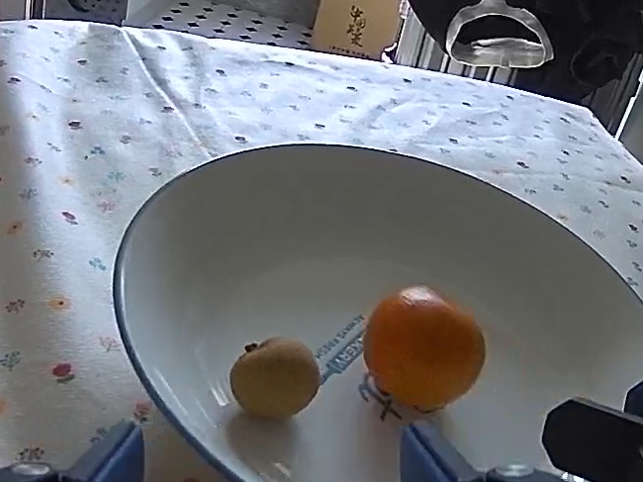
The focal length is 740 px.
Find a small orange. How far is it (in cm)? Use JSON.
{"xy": [422, 341], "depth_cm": 23.7}
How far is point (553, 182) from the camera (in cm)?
43.1
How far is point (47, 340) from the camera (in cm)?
24.6
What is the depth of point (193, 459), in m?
0.225
